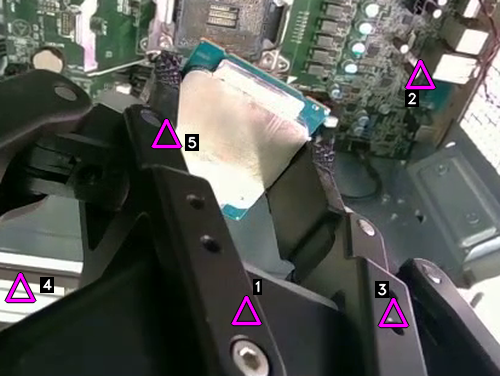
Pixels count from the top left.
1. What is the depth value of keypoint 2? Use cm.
around 33.9 cm
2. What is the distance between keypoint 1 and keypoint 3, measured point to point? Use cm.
around 3.5 cm
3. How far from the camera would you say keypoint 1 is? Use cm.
around 7.1 cm
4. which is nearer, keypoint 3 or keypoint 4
keypoint 3
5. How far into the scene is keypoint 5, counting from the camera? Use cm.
around 10.6 cm
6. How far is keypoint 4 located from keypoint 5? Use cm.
around 17.5 cm
